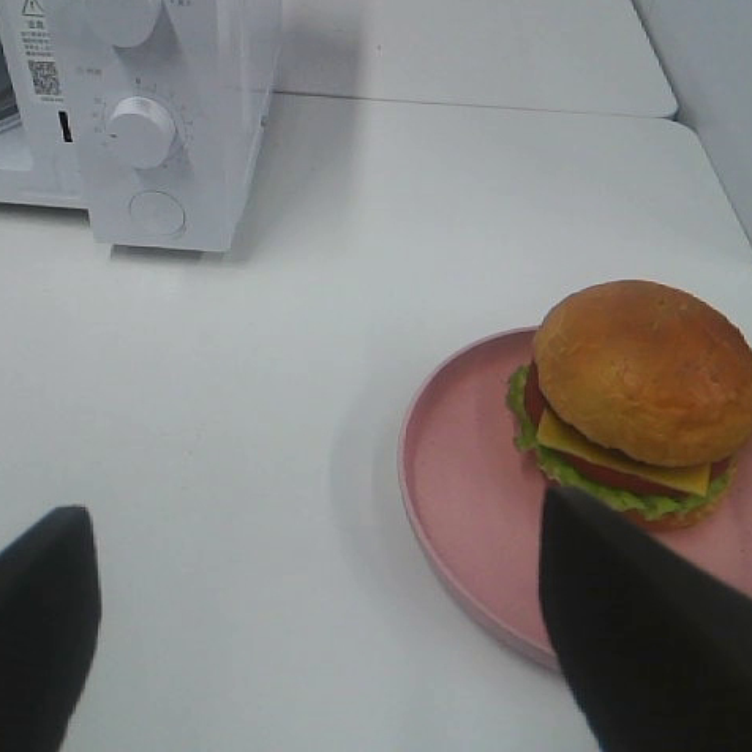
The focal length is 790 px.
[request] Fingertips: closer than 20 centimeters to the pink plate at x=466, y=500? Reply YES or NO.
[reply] NO
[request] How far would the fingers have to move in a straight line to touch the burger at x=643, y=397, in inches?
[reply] 11.0 inches
